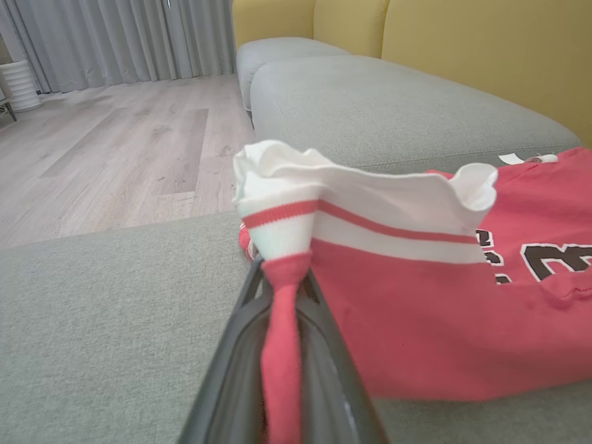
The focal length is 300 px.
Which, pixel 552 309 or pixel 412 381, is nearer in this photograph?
pixel 412 381

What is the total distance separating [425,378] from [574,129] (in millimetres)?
754

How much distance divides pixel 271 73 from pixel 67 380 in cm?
116.4

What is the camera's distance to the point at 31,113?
2259mm

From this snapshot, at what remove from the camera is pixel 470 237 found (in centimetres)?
12.5

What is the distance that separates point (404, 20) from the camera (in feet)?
3.932

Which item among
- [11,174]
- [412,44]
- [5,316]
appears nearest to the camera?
[5,316]

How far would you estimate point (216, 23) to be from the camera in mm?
2933

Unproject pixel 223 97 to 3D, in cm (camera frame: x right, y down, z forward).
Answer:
(-55.1, -94.2, 228.6)

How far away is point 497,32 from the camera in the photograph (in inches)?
30.92

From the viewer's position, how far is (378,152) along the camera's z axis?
50.0 centimetres

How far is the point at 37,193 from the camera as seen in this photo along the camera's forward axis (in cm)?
113.4

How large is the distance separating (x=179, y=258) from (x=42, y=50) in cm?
376.3

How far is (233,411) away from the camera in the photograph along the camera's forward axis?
2.18 inches

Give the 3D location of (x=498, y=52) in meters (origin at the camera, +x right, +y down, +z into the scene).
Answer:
(0.513, -0.431, 0.787)

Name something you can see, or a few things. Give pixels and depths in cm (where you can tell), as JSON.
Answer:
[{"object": "wood floor", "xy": [69, 153], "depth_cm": 148.2}, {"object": "yellow backrest", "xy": [501, 55], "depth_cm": 78.0}, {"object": "white striped sleeve", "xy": [365, 197]}]

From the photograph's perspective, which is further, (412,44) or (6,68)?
(6,68)

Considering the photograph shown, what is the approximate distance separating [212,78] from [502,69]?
8.981 feet
